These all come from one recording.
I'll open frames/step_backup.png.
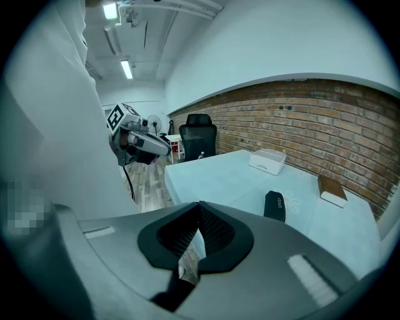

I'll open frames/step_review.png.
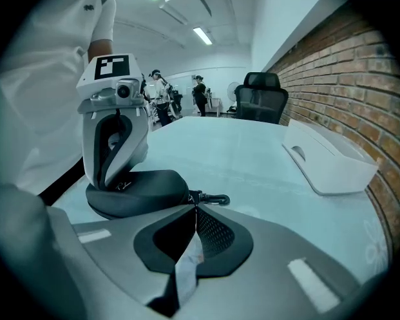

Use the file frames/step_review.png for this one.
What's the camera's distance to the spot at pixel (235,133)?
The distance from the camera to the spot at pixel (235,133) is 0.3 metres.
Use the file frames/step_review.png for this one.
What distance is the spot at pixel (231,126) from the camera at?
The distance from the camera to the spot at pixel (231,126) is 0.4 metres.
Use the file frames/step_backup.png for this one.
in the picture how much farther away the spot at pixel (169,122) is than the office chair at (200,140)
The camera's distance to the spot at pixel (169,122) is greater than its distance to the office chair at (200,140) by 2.5 metres.
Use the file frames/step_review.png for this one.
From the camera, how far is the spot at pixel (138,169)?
The spot at pixel (138,169) has a depth from the camera of 0.2 metres.
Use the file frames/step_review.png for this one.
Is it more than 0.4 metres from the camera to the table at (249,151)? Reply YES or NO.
NO
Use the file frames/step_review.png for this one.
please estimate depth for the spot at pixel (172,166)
The camera is separated from the spot at pixel (172,166) by 0.2 metres.
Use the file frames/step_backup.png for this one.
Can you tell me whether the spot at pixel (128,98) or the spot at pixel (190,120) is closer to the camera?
Looking at the spot at pixel (128,98) and the spot at pixel (190,120), the camera sits closer to the spot at pixel (190,120).
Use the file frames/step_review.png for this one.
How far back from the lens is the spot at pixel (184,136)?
The scene depth at the spot at pixel (184,136) is 0.3 metres.
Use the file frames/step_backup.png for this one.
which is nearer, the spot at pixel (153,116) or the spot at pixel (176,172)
Of the spot at pixel (176,172) and the spot at pixel (153,116), the one nearer the lens is the spot at pixel (176,172).
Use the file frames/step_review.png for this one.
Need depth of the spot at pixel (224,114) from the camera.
The spot at pixel (224,114) lies at roughly 3.8 metres from the camera.
